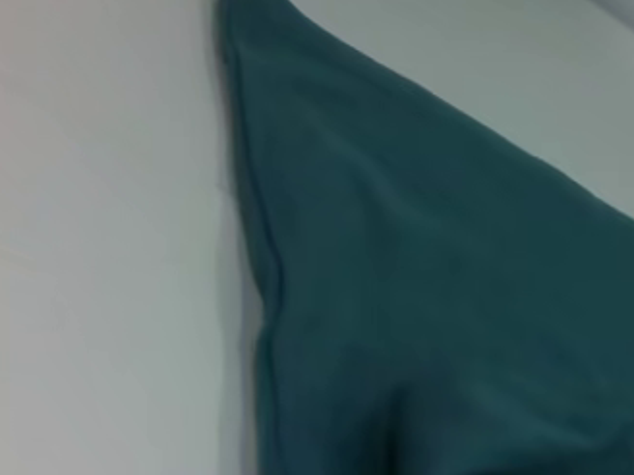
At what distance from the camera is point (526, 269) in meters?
0.449

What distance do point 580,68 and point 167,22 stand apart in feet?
1.252

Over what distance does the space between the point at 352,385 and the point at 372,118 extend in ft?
0.602

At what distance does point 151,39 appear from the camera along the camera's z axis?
0.407 meters

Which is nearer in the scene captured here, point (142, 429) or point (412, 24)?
point (142, 429)

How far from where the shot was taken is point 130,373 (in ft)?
0.883

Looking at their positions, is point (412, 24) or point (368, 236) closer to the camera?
point (368, 236)

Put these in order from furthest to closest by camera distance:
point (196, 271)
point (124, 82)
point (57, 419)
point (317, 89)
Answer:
1. point (317, 89)
2. point (124, 82)
3. point (196, 271)
4. point (57, 419)

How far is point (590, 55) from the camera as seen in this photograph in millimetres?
778

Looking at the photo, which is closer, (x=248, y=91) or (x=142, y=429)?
(x=142, y=429)

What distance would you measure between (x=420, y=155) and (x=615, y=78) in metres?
0.348

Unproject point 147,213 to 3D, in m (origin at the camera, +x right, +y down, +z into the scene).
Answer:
(-0.046, -0.006, 0.324)

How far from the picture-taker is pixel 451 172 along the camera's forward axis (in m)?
0.477

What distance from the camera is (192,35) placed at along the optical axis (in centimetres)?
43.0

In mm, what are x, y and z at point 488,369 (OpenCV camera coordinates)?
(54, 42, 368)

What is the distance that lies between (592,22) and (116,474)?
691mm

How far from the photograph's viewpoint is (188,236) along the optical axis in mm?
328

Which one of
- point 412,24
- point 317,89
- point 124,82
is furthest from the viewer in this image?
point 412,24

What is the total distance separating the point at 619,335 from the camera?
0.457m

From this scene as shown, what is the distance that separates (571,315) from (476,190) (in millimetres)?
69

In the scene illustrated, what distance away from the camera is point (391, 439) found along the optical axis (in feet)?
0.986

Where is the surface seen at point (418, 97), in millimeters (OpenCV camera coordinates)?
(44, -61, 514)

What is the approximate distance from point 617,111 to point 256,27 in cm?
33.0
